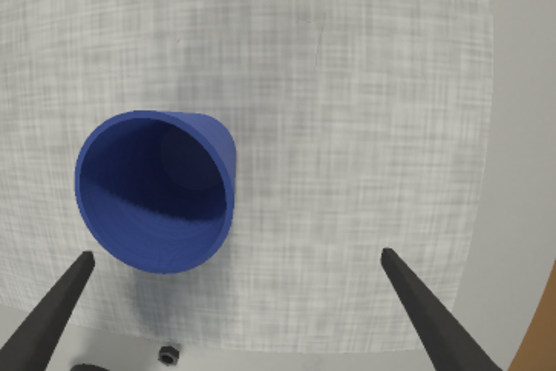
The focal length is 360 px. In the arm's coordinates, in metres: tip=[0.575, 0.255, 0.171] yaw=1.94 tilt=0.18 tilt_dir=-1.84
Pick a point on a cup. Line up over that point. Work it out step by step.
Cup: at (158, 187)
Going straight down, the gripper lands at: (261, 175)
Error right in the image: about -0.060 m
Error up in the image: about -0.003 m
Image right, in the arm's axes = (cos(yaw), sin(yaw)) = (cos(1.94), sin(1.94)) = (-0.361, 0.933)
Image up, in the arm's axes = (-sin(yaw), cos(yaw)) = (-0.933, -0.361)
Move = error right * image right + error up * image up = -0.060 * (-0.361, 0.933) + (-0.003) * (-0.933, -0.361) = (0.024, -0.055) m
New position = tip + move = (0.575, 0.255) + (0.024, -0.055) = (0.599, 0.200) m
Length of the move = sqrt(0.024^2 + (-0.055)^2) = 0.060 m
Lined up before moving (within 0.02 m)? 0.060 >= 0.02, so no
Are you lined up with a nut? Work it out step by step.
Nut: at (166, 357)
Going straight down, the gripper lands at: (261, 175)
Error right in the image: about -0.078 m
Error up in the image: about -0.165 m
Image right, in the arm's axes = (cos(yaw), sin(yaw)) = (cos(1.94), sin(1.94)) = (-0.361, 0.933)
Image up, in the arm's axes = (-sin(yaw), cos(yaw)) = (-0.933, -0.361)
Move = error right * image right + error up * image up = -0.078 * (-0.361, 0.933) + (-0.165) * (-0.933, -0.361) = (0.182, -0.013) m
New position = tip + move = (0.575, 0.255) + (0.182, -0.013) = (0.757, 0.242) m
Length of the move = sqrt(0.182^2 + (-0.013)^2) = 0.182 m
Lined up (within 0.02 m)? 0.182 >= 0.02, so no
